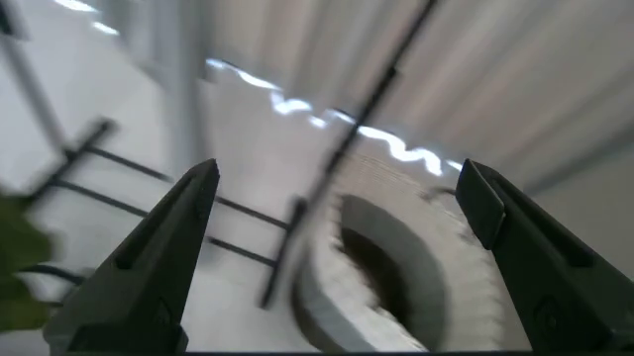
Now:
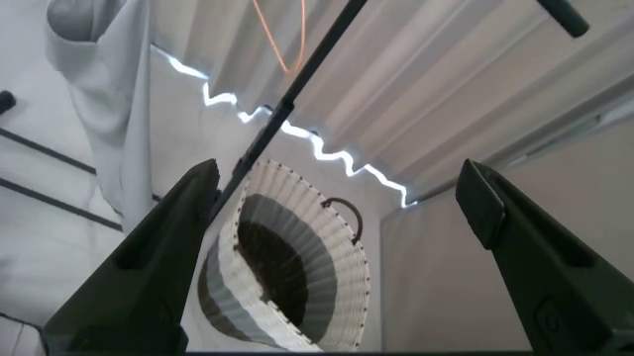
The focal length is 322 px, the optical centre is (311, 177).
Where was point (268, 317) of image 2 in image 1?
[382, 330]
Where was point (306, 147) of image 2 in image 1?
[384, 149]
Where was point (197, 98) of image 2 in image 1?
[270, 108]
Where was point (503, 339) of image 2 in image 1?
out of view
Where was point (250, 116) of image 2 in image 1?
[324, 121]
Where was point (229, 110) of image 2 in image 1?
[303, 117]
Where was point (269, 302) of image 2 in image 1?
[383, 311]
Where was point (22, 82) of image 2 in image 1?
[119, 111]
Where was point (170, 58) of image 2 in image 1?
[241, 73]
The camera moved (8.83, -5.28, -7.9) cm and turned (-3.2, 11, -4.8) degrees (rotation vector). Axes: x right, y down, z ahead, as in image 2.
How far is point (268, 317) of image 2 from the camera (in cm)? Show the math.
In image 1: (382, 330)
Lens distortion: small
Without the rotation = (382, 330) rotated by (3.2, -11, 4.8) degrees = (307, 308)
Parallax in x = 307 - 268 = 39 px
Pixels from centre = 307 - 311 = -4 px
Depth = (focal length * move right - pixels from centre * move ahead) / parallax = (322 * 8.83 - (-4) * (-7.9)) / 39 = (2843.26 - 31.6) / 39 = 2811.66 / 39 = 72.1 cm
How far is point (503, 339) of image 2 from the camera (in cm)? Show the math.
In image 1: out of view, so can't triangulate
Estimated depth ≈ 95.1 cm
